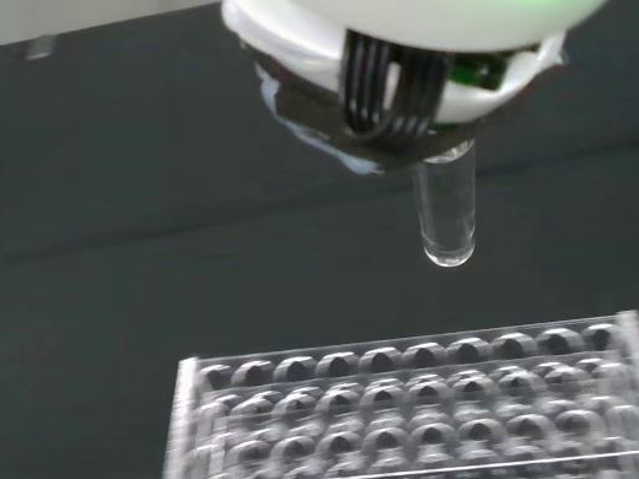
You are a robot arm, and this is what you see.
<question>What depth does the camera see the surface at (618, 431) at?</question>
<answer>Around 15.7 inches</answer>
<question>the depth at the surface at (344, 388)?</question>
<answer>Around 17.3 inches</answer>
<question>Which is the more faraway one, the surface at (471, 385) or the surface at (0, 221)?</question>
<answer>The surface at (0, 221)</answer>
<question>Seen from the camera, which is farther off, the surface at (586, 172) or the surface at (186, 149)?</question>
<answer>The surface at (186, 149)</answer>
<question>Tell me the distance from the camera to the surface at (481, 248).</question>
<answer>Around 21.4 inches</answer>
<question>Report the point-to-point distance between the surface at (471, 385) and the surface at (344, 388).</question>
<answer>Around 2.9 inches</answer>
